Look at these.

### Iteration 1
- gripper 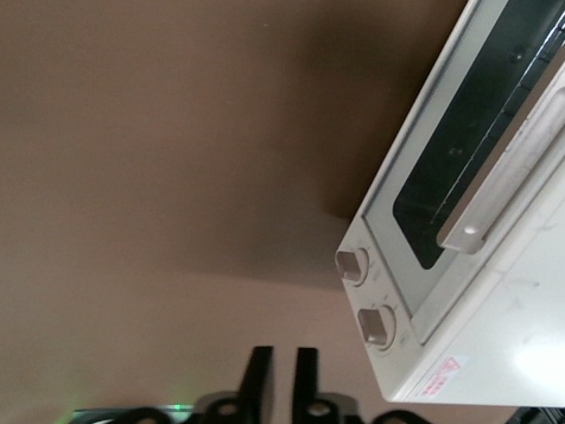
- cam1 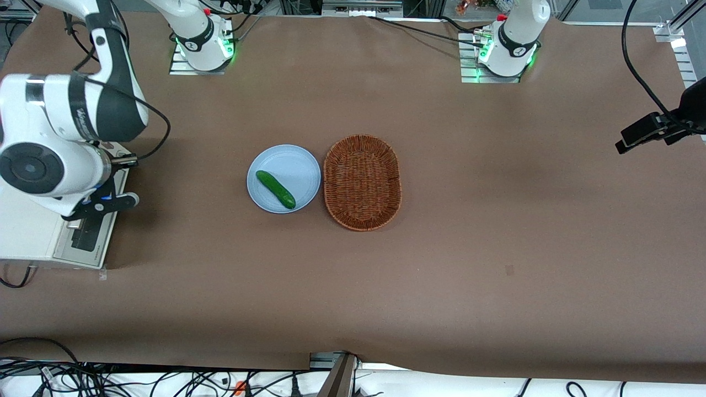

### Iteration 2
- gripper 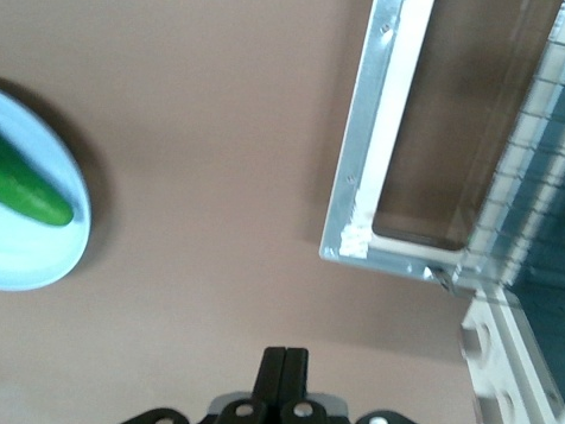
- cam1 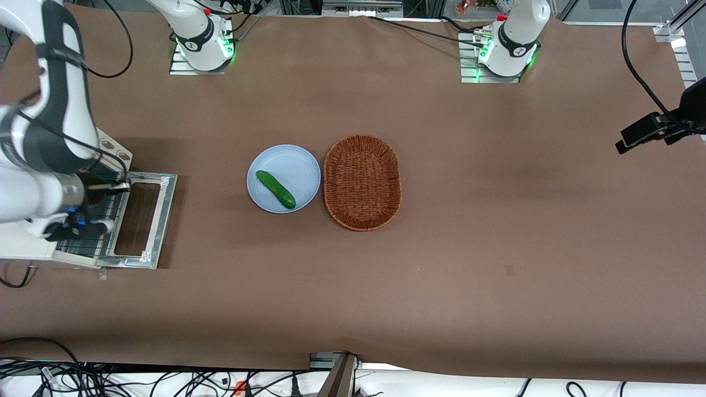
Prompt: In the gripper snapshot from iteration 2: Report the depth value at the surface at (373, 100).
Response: I'd say 0.348 m.

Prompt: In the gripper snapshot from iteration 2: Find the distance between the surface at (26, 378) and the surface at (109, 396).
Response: Approximately 0.108 m.

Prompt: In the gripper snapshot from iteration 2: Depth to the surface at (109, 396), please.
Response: Roughly 0.615 m from the viewpoint.

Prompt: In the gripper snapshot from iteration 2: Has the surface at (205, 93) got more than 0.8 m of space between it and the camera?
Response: No

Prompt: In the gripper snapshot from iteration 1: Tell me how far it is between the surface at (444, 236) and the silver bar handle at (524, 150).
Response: About 0.070 m apart.

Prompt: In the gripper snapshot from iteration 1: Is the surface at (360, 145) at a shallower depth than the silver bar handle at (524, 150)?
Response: No

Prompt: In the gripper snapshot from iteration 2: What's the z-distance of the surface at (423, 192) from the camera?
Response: Roughly 0.416 m.

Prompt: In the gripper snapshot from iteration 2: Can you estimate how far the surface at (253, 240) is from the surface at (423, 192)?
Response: About 0.173 m, straight-line.

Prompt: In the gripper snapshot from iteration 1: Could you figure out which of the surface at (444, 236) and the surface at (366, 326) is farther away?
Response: The surface at (366, 326) is more distant.

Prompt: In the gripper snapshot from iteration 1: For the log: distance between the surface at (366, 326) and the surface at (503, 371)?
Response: I get 0.114 m.

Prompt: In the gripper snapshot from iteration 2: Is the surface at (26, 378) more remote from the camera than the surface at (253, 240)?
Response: Yes

